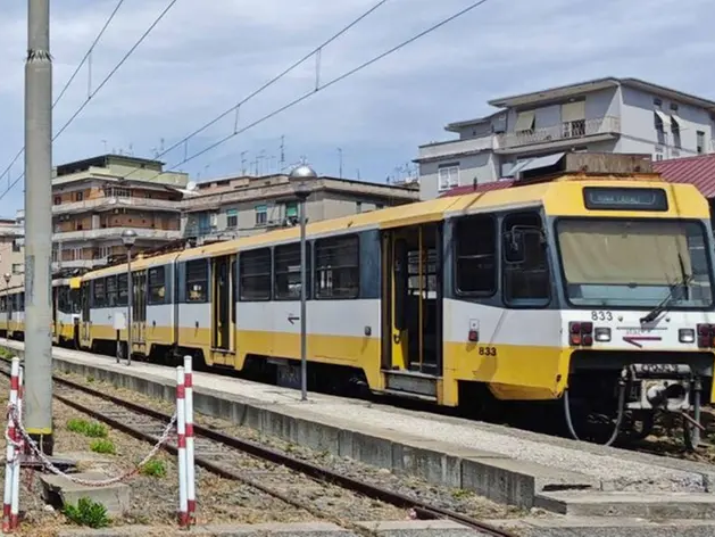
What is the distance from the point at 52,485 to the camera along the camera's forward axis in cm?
816

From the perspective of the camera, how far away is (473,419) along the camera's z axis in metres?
14.0

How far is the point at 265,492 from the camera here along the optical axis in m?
9.45

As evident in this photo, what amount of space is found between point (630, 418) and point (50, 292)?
644cm

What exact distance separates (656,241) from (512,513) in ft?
16.5

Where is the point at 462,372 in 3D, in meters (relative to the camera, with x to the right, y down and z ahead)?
(1.26, 1.25, 13.11)

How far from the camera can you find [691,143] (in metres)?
62.3

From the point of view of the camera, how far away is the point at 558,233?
1182 centimetres

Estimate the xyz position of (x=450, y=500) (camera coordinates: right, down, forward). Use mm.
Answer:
(758, 1881, 8853)

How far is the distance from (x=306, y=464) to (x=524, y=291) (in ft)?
10.4

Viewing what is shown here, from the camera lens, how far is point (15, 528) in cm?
708

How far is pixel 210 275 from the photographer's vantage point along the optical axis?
23.1 m

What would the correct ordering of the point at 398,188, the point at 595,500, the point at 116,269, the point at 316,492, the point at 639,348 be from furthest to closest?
1. the point at 398,188
2. the point at 116,269
3. the point at 639,348
4. the point at 316,492
5. the point at 595,500

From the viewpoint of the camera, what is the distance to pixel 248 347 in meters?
20.9

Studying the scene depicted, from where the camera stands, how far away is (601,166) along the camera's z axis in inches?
500

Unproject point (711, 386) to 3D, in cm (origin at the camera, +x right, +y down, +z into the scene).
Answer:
(387, 129, 1187)

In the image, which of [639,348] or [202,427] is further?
[202,427]

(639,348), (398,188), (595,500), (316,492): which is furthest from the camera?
(398,188)

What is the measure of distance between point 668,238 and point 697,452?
7.86 feet

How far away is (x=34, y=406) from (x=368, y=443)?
3384 millimetres

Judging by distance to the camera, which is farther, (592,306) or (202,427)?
(202,427)

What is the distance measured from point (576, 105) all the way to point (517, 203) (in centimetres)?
4829

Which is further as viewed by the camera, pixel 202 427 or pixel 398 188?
pixel 398 188
